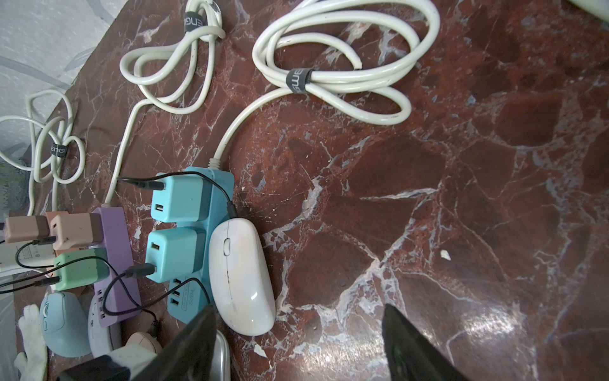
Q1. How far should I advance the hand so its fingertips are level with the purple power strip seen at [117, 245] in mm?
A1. Approx. 190 mm.

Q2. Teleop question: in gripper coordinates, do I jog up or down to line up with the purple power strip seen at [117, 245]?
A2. It's down.

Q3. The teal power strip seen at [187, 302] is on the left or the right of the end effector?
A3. I'm going with left.

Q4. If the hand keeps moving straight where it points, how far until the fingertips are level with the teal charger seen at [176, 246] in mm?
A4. 93 mm along the approach axis.

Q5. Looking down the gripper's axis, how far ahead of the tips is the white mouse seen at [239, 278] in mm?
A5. Approx. 83 mm.

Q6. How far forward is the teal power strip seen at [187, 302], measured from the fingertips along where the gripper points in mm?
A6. 96 mm from the fingertips.

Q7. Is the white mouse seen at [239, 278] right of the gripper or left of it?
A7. Left, I think.

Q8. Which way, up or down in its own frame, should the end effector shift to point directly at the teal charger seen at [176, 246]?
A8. To aim directly at the teal charger seen at [176, 246], the end effector must shift, in its own frame, down.

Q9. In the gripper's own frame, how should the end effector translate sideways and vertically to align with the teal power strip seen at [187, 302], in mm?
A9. The gripper should go 122 mm to the left and 118 mm down.

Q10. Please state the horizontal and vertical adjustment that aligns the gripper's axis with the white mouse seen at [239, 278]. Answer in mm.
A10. To center the white mouse seen at [239, 278] on the tool axis, the gripper moves 55 mm to the left and 70 mm down.

